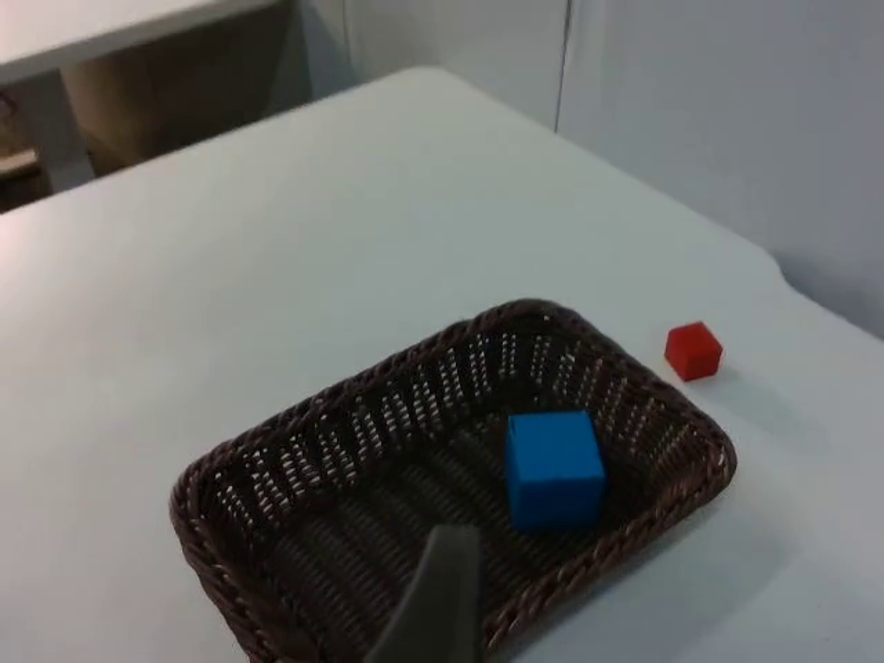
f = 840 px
Which object has the smaller footprint in reality, the small blue cube located at (554, 459) or the red block located at (692, 346)?
The red block.
Compared to the small blue cube located at (554, 459), is the basket located at (305, 518) more to the left or to the right in this photo?
Left.
To put the basket located at (305, 518) at the red block located at (692, 346), which way in the frame must it move? Answer with up or down.
Up.
Which way, left or right, should the red block located at (692, 346) be dragged across the image to reach the basket located at (305, 518)?
Left.
To land on the small blue cube located at (554, 459), should the red block located at (692, 346) move up or down on screen?
Down.
